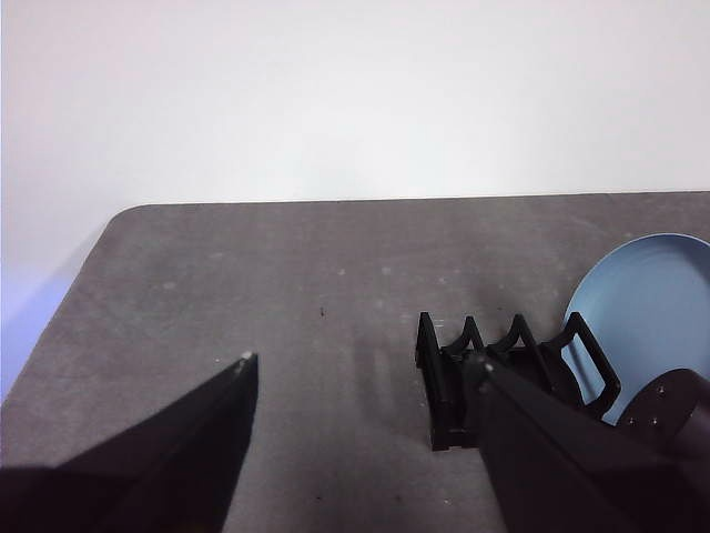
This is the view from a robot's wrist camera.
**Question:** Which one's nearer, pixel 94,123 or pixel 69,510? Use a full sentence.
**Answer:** Of the two, pixel 94,123 and pixel 69,510, the one nearest the camera is pixel 69,510.

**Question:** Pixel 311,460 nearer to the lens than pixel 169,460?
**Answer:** No.

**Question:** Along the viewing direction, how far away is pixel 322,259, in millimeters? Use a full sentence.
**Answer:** From where the picture was taken, pixel 322,259 is about 762 mm away.

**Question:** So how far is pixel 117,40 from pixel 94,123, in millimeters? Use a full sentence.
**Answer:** Measured point to point, pixel 117,40 and pixel 94,123 are 138 mm apart.

